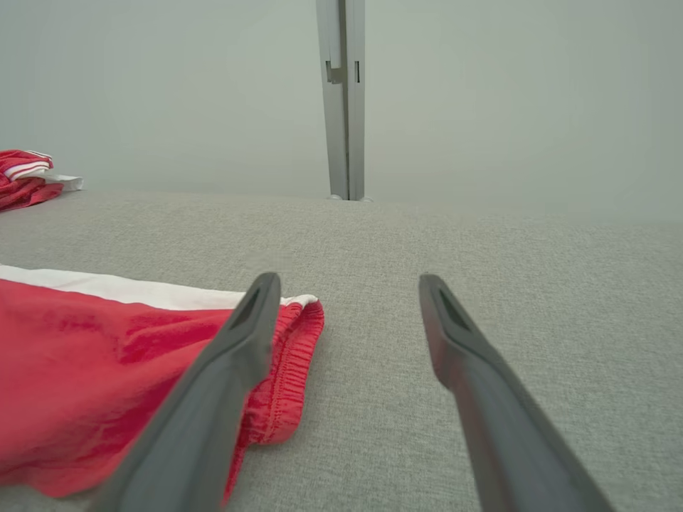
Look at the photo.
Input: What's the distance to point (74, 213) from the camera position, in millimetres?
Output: Approximately 449 millimetres.
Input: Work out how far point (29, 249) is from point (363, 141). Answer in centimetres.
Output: Close to 54.9 centimetres.
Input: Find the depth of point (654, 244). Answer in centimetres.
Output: Depth: 34.4 centimetres.
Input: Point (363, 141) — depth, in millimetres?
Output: I'd say 694 millimetres.
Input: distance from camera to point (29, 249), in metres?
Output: Maybe 0.373 metres.
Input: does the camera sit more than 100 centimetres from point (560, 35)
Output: No
